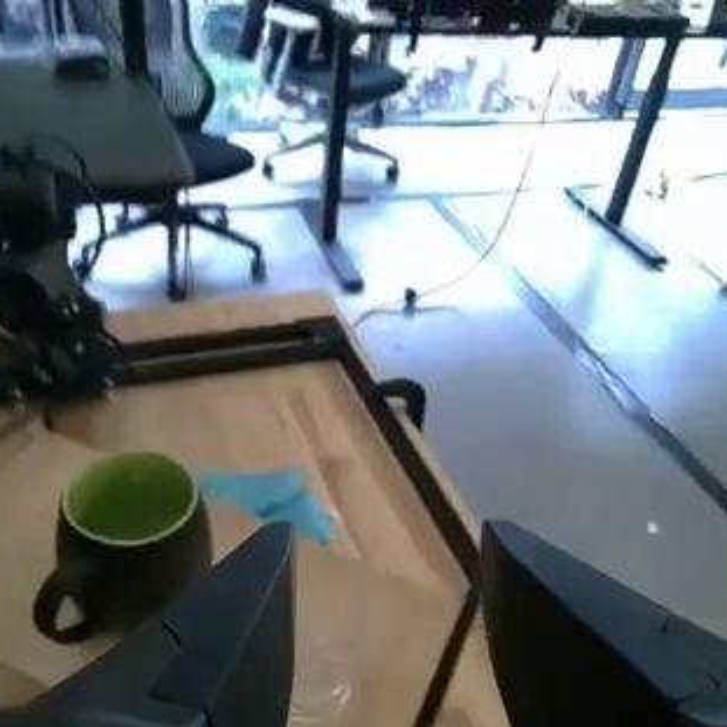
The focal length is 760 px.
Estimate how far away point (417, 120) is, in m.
4.156
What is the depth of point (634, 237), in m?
3.441
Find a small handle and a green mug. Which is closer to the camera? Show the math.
Small handle: pixel (59, 587), depth: about 45.3 cm
Green mug: pixel (132, 522), depth: about 52.2 cm
Depths: 45.3 < 52.2
Closer to the camera: small handle
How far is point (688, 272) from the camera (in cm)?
328.0
